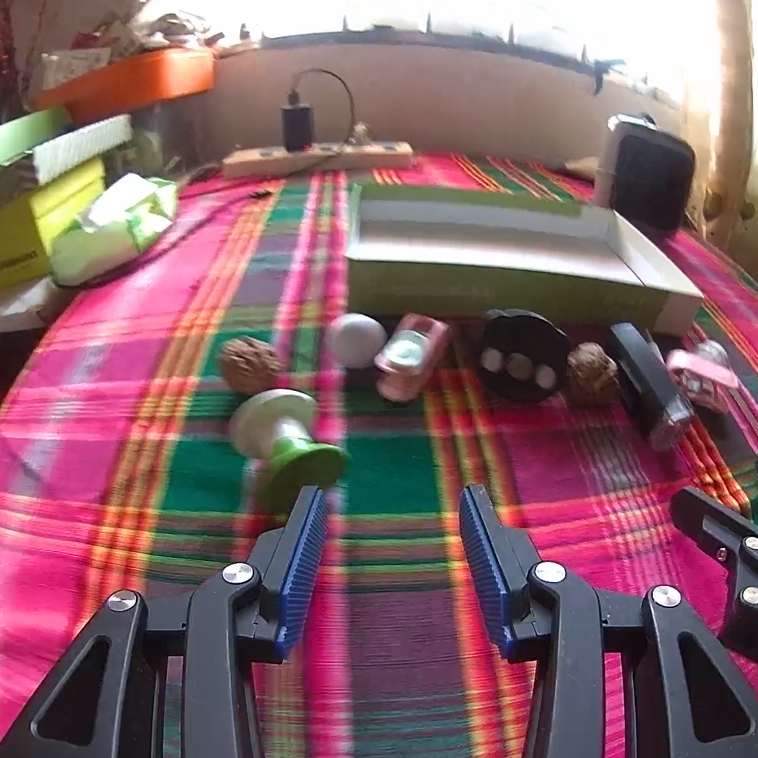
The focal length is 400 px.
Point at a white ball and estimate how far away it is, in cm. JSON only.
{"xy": [356, 338], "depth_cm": 18.3}
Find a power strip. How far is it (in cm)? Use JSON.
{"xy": [324, 156], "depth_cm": 44.9}
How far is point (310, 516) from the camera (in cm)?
10.1
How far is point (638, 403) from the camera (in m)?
0.17
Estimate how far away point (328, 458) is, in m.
0.13
